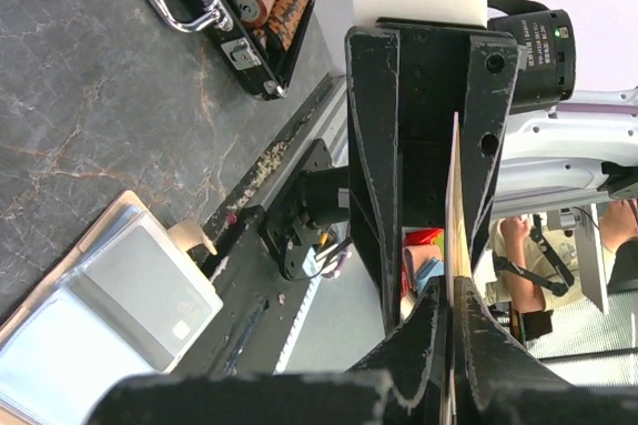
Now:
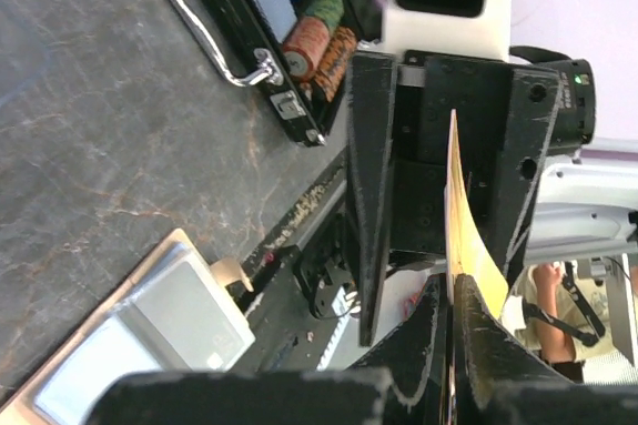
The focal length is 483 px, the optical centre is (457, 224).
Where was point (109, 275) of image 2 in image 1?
[52, 244]
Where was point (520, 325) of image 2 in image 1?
[492, 279]
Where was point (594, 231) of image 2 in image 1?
[566, 181]
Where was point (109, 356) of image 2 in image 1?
[61, 330]
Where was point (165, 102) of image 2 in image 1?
[100, 50]
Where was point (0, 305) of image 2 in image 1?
out of view
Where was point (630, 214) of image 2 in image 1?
[603, 164]
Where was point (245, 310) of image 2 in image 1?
[210, 274]
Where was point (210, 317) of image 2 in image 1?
[172, 284]
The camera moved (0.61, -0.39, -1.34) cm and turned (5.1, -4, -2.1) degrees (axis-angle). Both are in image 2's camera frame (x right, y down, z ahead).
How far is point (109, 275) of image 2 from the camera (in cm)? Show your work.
In image 1: (52, 244)
Lens distortion: small
With the camera's turn undone = (52, 244) rotated by (-5.1, 4, 2.1) degrees = (103, 272)
Parallax in x = 103 - 109 = -6 px, too small to triangulate
Depth ≈ 28.9 cm
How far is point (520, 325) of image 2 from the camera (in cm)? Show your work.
In image 1: (492, 279)
Lens distortion: small
With the camera's turn undone = (492, 279) rotated by (-5.1, 4, 2.1) degrees = (524, 326)
Parallax in x = 524 - 520 = 4 px, too small to triangulate
Depth ≈ 153.0 cm
